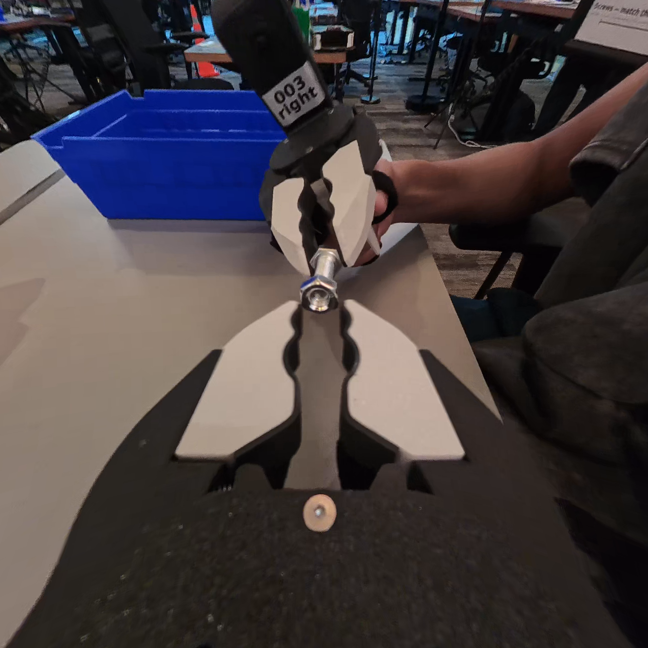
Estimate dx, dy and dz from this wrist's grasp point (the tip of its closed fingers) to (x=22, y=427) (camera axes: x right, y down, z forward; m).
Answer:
(-0.226, 0.087, 0.061)

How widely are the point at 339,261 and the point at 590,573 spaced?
0.900ft

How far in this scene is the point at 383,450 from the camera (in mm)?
65

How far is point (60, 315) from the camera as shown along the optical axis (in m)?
0.274

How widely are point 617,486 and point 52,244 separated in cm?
62.5

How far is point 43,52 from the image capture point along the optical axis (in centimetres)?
351.0

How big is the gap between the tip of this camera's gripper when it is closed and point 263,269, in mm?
196

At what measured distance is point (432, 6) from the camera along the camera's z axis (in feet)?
10.585

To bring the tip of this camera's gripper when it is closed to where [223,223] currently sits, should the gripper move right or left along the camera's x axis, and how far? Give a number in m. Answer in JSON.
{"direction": "left", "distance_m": 0.140}

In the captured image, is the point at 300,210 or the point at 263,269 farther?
the point at 263,269

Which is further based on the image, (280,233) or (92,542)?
(280,233)

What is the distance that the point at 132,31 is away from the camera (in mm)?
1506

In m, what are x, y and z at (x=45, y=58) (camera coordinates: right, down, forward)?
(-3.572, -3.395, 3.482)

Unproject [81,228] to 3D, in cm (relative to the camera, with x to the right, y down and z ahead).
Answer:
(-33.0, -13.0, 37.0)

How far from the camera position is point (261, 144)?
0.970 ft

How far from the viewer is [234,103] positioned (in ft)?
1.427

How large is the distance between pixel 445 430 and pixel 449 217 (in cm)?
36.1

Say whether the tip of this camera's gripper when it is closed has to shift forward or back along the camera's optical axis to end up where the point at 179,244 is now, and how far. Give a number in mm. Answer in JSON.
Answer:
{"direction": "forward", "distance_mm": 205}

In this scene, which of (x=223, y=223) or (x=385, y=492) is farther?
(x=223, y=223)

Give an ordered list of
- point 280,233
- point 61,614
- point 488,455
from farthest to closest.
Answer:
point 280,233 > point 488,455 > point 61,614

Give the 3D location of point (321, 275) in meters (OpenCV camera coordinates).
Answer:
(-0.001, -0.022, 0.126)

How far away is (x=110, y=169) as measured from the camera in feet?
1.053

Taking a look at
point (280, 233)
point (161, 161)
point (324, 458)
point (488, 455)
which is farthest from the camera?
point (161, 161)

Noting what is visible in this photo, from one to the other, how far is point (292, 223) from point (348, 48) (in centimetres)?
166.1

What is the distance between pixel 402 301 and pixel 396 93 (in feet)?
14.683

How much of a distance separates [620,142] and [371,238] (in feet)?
0.857

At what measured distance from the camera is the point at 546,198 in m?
0.350
